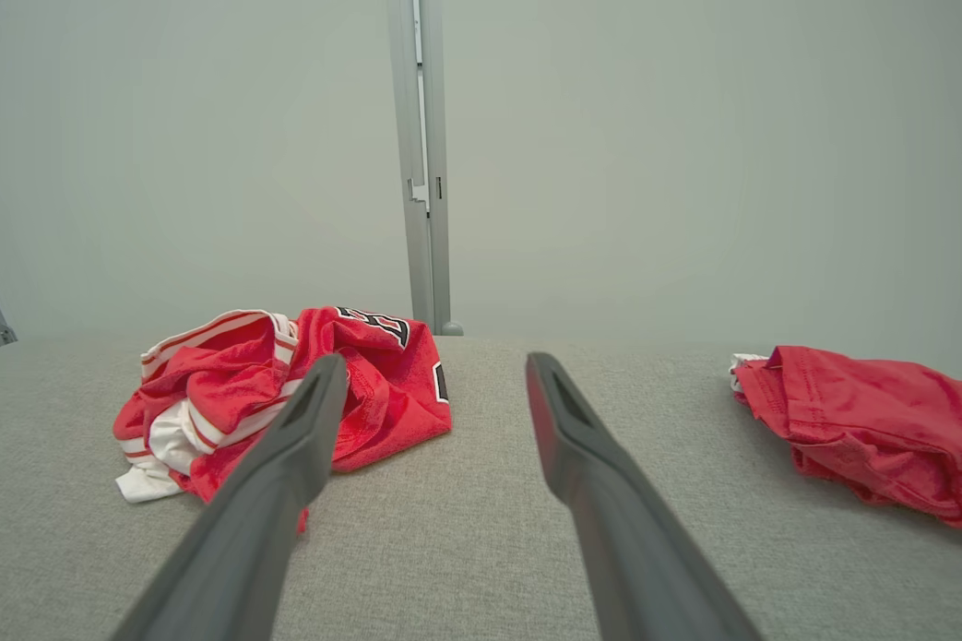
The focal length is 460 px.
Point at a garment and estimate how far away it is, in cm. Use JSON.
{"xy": [224, 372], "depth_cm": 30.0}
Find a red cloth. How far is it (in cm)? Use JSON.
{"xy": [893, 430], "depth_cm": 24.6}
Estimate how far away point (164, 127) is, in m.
0.775
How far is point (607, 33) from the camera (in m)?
0.616
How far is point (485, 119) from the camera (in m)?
0.694
